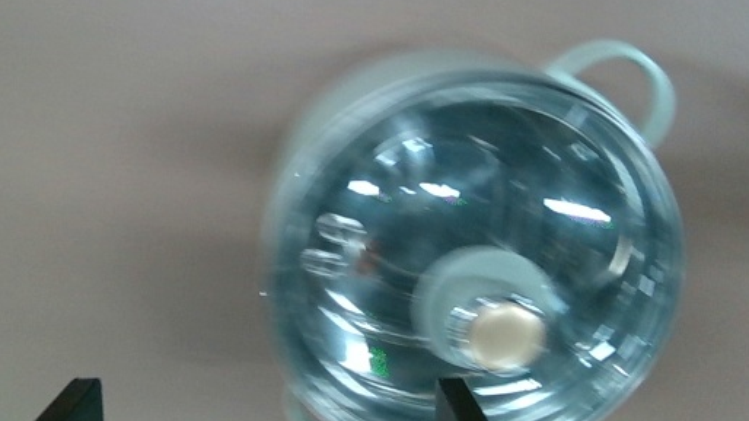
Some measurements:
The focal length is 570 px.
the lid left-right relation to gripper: right
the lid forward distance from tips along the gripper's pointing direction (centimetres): 12.2
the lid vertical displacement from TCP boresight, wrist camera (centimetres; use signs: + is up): +0.3
